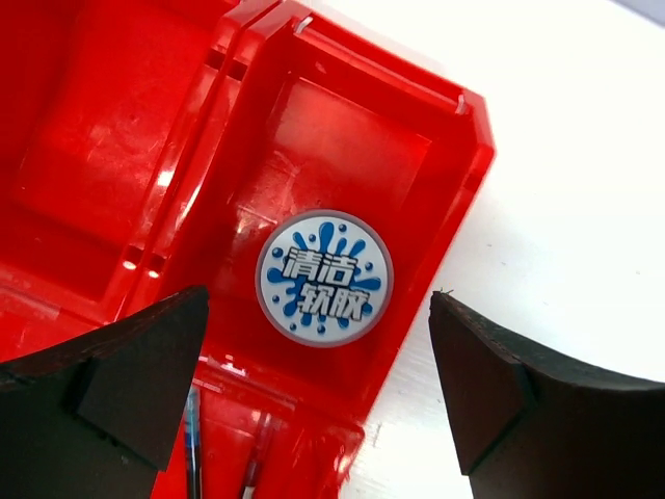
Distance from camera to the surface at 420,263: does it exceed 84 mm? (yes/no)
yes

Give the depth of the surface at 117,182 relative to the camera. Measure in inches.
~9.5 in

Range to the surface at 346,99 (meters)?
~0.243 m

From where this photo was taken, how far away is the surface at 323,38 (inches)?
~8.0 in

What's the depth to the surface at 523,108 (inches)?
~10.1 in

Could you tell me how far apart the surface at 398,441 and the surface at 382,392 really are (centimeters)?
~3.7 cm

